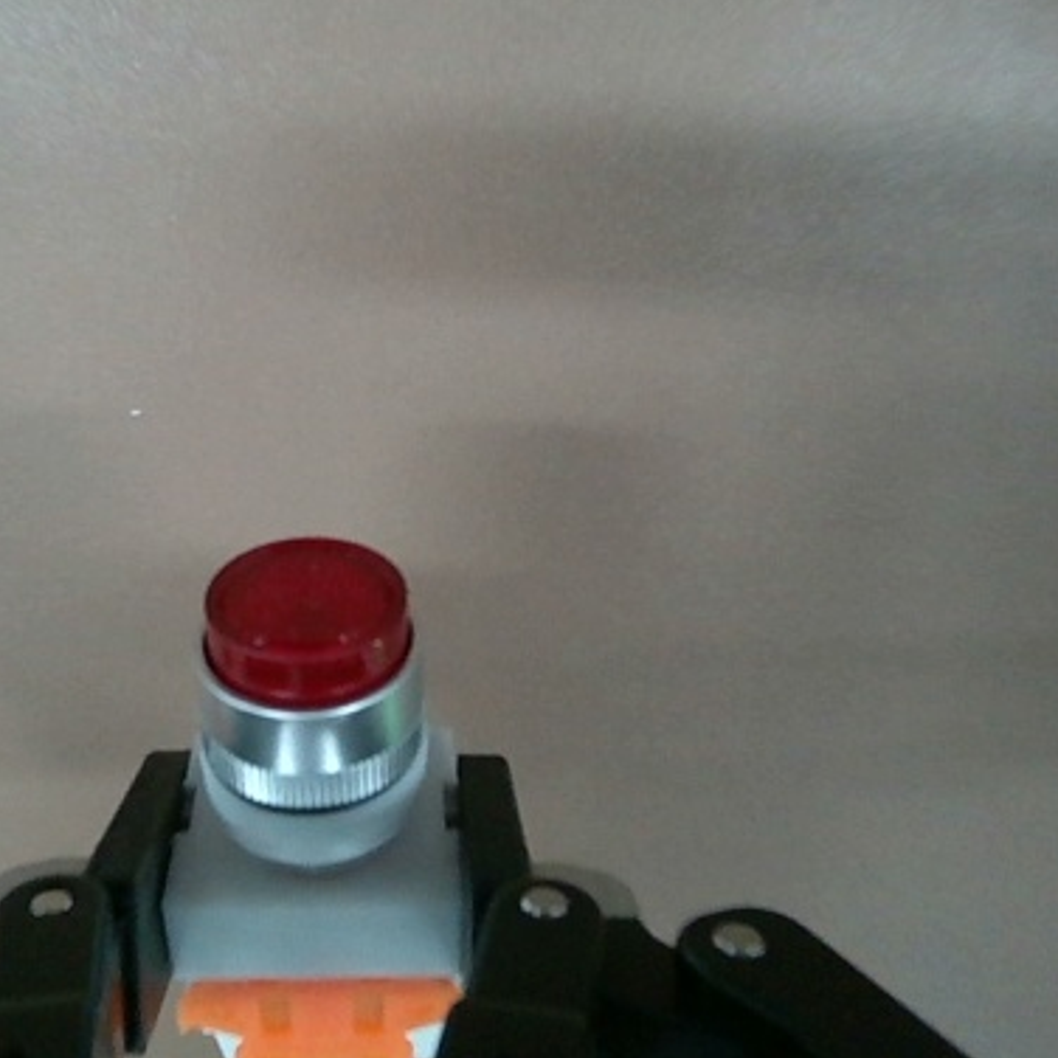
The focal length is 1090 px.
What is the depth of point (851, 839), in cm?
25.7
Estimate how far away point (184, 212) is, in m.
0.210
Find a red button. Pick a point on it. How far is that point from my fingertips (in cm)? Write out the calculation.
Where the fingertips would meet: at (323, 854), depth ~ 16.4 cm
Red button: at (310, 628), depth ~ 12.2 cm
Ahead = object depth - fingertip depth = 12.2 - 16.4 = -4.2 cm
Right of the fingertips ~ 0.1 cm
Down from the fingertips ~ -4.2 cm
Distance = sqrt(ahead**2 + right**2 + down**2) = sqrt((-4.2)**2 + 0.1**2 + (-4.2)**2) = 5.9 cm
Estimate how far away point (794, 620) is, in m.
0.240
